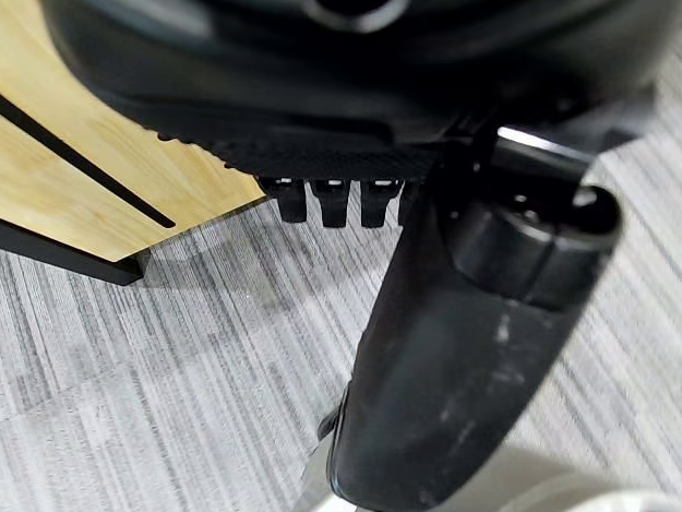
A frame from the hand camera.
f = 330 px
pixel (619, 300) distance to camera = 56.2 cm
distance pixel (238, 314) to pixel (619, 300) = 68.0 cm
pixel (516, 371)/pixel (434, 495) farther from lens = Pixel (434, 495)
far object pixel (238, 314) vs pixel (486, 420) = Pixel (238, 314)
viewer distance to pixel (316, 333) = 58.1 cm
camera-to-pixel (240, 321) distance = 59.6 cm
pixel (316, 333) → pixel (486, 420) length = 53.0 cm
direct distance pixel (240, 321)–pixel (516, 371) = 58.6 cm
